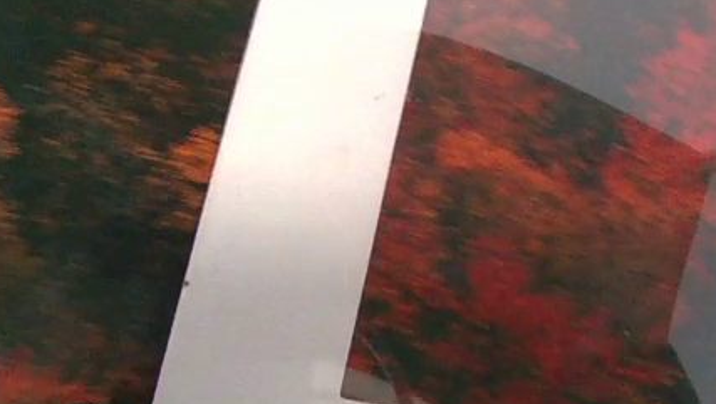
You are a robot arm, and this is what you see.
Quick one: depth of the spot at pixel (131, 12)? 0.110 meters
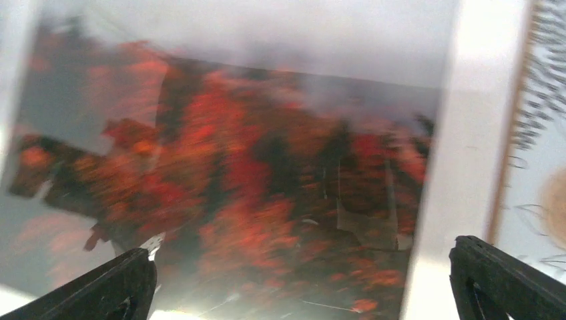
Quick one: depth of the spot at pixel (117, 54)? 0.174 meters
